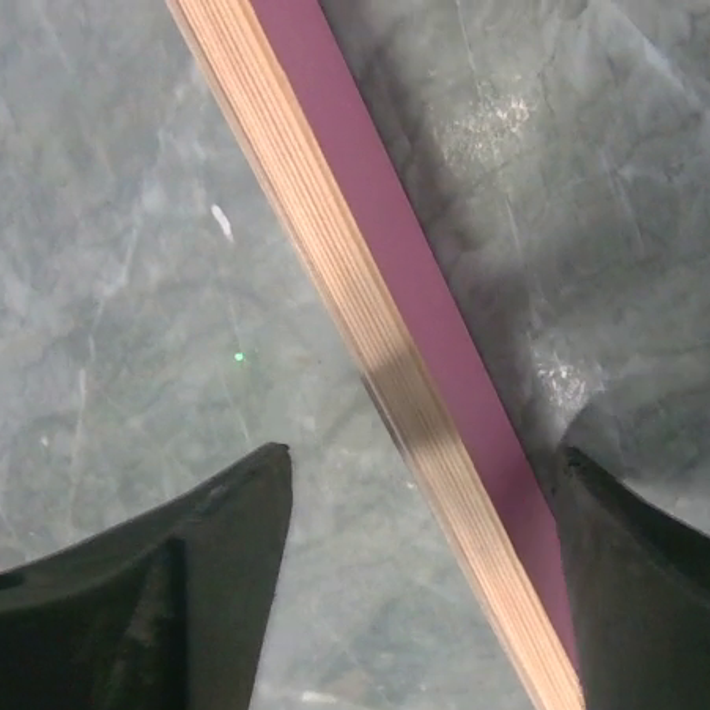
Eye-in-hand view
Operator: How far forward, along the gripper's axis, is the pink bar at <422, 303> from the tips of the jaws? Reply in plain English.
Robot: Moving straight along its axis, the tool tip reaches the level of the pink bar at <422, 303> after 1.3 centimeters.
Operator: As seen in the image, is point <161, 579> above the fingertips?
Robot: No.
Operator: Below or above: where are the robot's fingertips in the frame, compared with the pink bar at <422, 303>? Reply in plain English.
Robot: In the frame, the robot's fingertips are below the pink bar at <422, 303>.
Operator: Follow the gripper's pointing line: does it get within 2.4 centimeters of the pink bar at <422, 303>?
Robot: no
